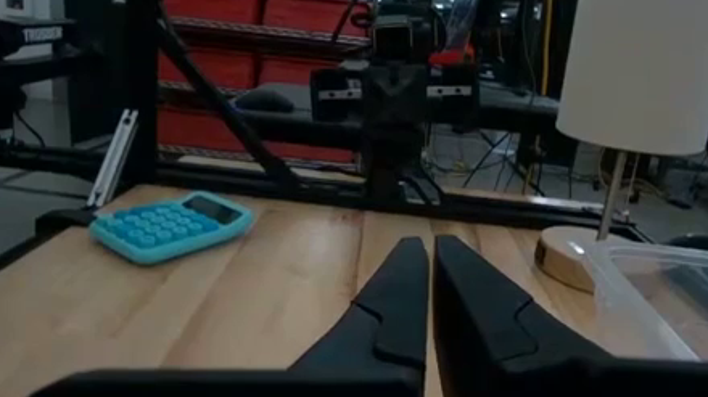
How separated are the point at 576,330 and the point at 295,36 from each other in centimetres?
239.2

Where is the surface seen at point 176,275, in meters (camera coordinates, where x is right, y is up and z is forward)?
(-0.172, -0.074, 0.515)

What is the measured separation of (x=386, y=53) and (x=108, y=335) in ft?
1.298

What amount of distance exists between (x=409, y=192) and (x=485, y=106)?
1.177ft

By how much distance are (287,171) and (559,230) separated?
1.255 ft

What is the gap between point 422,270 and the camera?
0.288 ft

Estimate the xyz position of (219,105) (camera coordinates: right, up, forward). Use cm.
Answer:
(-19.0, 13.2, 73.8)

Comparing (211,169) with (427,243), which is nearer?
(427,243)

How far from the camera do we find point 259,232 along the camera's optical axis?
642 mm

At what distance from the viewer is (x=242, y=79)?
2.748 metres

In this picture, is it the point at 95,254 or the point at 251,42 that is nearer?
the point at 95,254

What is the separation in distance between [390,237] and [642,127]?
0.313 metres

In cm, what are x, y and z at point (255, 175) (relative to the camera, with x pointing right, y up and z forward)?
(-15.1, 3.5, 80.4)

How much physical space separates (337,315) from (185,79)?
1.411 ft

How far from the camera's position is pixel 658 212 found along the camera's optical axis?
12.330 ft

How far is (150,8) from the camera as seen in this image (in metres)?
0.686

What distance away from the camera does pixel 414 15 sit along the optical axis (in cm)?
60.9

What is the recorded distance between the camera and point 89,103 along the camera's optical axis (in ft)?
12.384

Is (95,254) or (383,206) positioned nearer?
(95,254)

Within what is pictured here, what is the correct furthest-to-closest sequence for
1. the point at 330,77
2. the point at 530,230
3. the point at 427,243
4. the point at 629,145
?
1. the point at 530,230
2. the point at 427,243
3. the point at 330,77
4. the point at 629,145

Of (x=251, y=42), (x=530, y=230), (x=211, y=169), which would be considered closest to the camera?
(x=530, y=230)

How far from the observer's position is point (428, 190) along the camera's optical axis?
799mm

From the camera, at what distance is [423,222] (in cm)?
73.5
